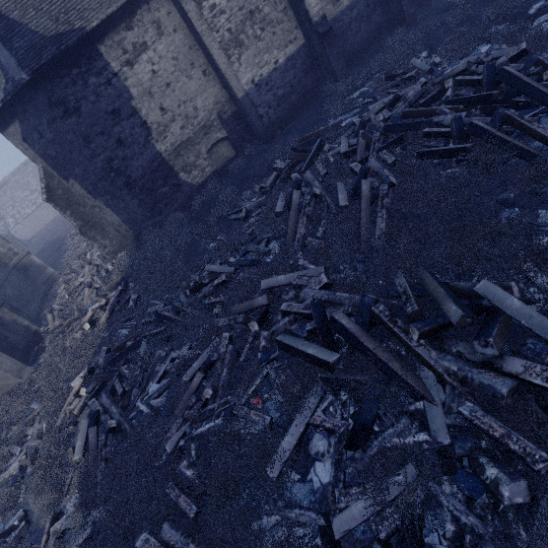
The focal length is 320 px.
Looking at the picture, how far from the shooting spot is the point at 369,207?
6952 millimetres

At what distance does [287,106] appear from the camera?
15.3 m

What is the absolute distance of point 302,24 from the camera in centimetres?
1420

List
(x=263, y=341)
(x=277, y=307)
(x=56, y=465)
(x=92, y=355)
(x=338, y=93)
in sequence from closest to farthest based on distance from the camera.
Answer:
(x=263, y=341)
(x=277, y=307)
(x=56, y=465)
(x=92, y=355)
(x=338, y=93)

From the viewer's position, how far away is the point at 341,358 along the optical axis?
487cm

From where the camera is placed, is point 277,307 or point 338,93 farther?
point 338,93

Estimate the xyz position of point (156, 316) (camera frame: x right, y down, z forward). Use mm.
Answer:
(-3309, 1223, 8762)

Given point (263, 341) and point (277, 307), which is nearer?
point (263, 341)

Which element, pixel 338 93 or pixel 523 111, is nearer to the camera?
pixel 523 111

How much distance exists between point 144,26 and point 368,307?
1402 centimetres

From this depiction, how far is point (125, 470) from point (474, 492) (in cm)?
562

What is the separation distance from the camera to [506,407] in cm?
346

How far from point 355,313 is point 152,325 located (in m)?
6.16

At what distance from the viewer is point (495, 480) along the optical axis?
2.97 meters

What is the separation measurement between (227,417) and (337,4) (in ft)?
58.2

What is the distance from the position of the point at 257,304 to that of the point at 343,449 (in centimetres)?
322

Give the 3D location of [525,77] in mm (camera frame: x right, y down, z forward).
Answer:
(5297, -4117, 6908)

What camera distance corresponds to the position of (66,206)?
1467 cm

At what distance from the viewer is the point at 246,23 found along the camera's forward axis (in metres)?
13.4

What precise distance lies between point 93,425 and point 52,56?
1219cm

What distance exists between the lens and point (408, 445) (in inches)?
146

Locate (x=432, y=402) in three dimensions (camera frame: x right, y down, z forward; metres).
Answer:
(1.96, 1.60, 3.86)

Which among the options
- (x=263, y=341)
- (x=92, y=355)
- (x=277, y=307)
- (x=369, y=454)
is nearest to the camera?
(x=369, y=454)
